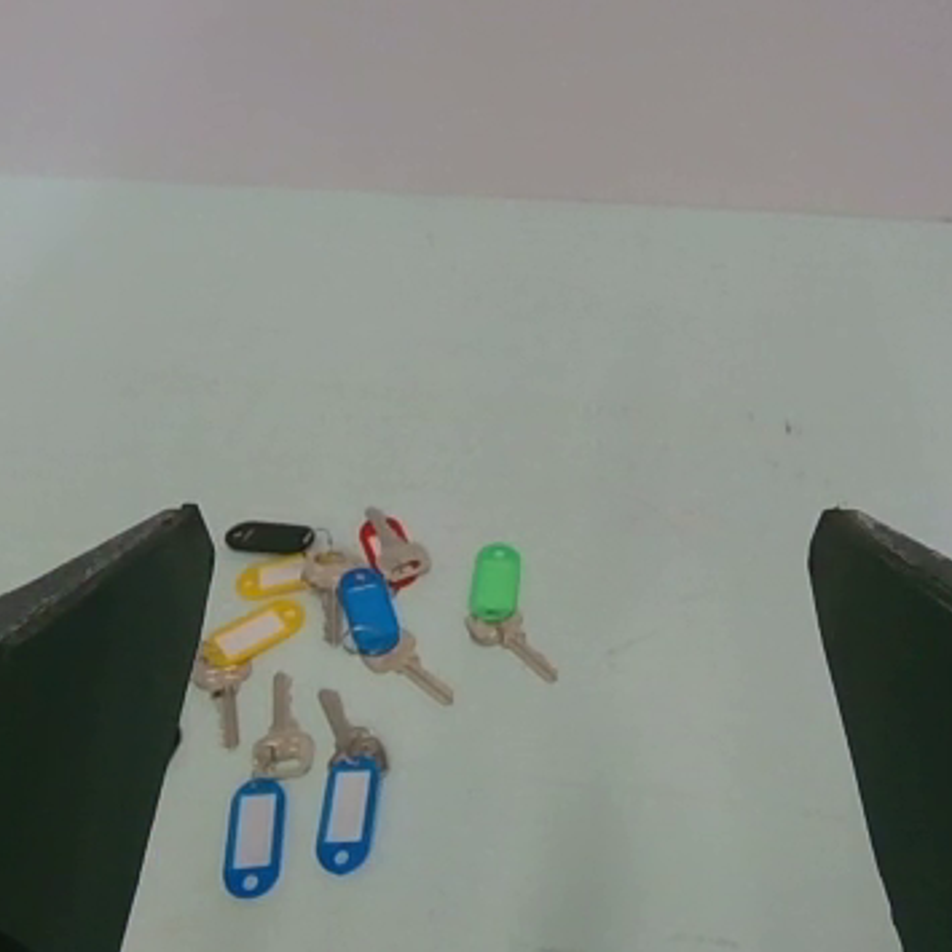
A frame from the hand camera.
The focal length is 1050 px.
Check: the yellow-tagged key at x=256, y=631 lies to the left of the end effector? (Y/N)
Y
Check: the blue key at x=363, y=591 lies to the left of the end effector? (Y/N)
Y
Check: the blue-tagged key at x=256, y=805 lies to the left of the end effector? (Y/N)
Y
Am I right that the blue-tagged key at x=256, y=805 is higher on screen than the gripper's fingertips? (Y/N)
N.
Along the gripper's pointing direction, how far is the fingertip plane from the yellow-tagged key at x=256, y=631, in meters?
Along the tool axis, the yellow-tagged key at x=256, y=631 sits beyond the tool tip by 0.146 meters.
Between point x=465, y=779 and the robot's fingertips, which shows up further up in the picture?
In the picture, the robot's fingertips appear further up.
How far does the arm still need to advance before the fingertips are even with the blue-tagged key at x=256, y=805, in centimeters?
Projected onto the approach axis, the distance from the fingertips to the blue-tagged key at x=256, y=805 comes to 6.2 centimeters.
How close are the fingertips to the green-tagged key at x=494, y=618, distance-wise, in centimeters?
The green-tagged key at x=494, y=618 sits 34.8 centimeters from the gripper's fingertips.
